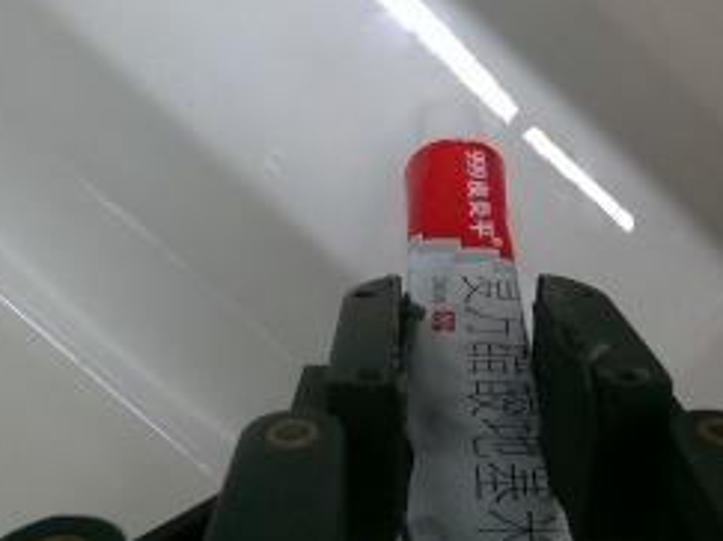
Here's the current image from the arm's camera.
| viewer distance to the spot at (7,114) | 17 cm |
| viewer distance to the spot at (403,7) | 15 cm |
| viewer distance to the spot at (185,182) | 16 cm |
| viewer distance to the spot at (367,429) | 8 cm |
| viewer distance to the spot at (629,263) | 15 cm |
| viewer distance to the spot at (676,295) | 15 cm |
